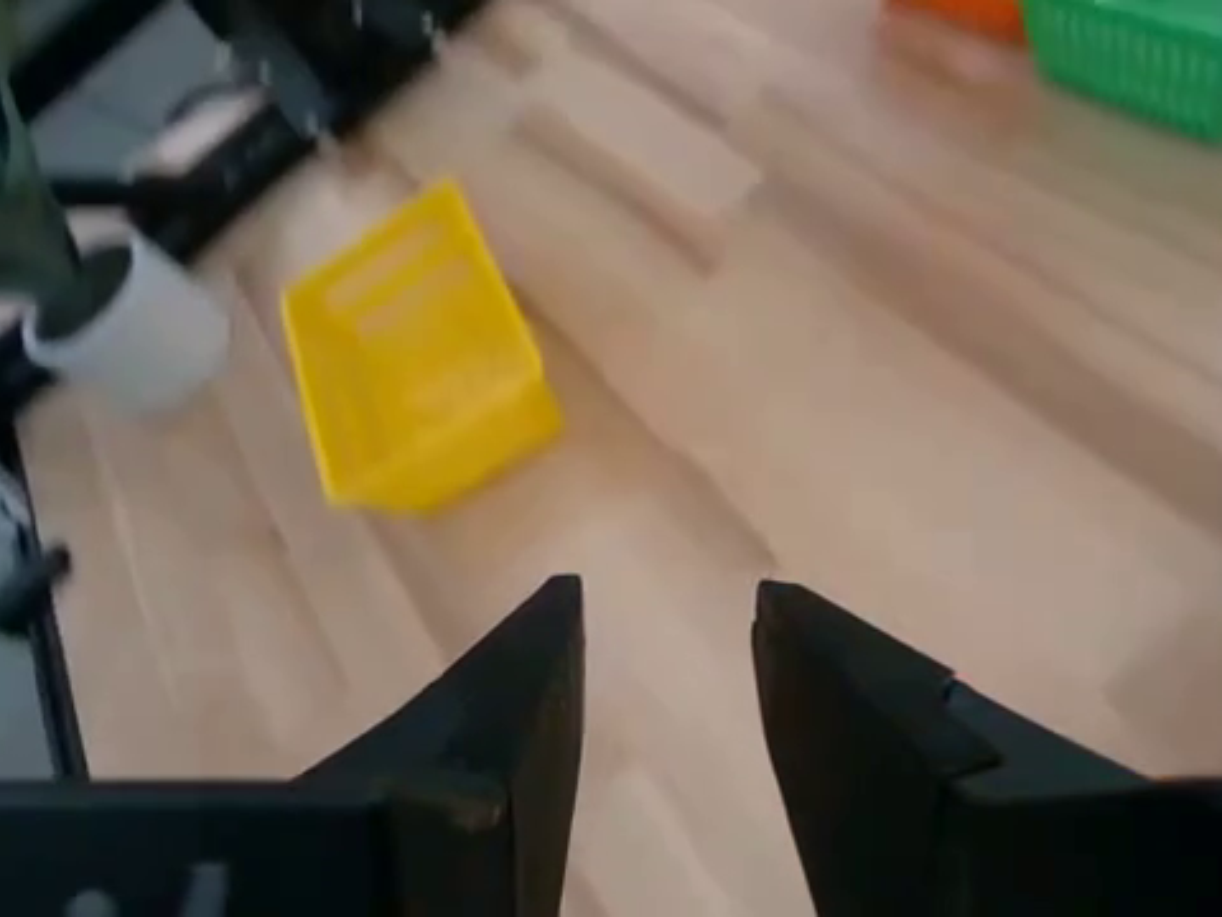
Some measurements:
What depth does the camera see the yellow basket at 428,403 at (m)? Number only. 0.442
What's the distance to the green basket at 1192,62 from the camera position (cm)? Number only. 30.4
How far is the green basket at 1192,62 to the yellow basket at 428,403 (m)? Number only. 0.360
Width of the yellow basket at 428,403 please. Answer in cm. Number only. 12.4
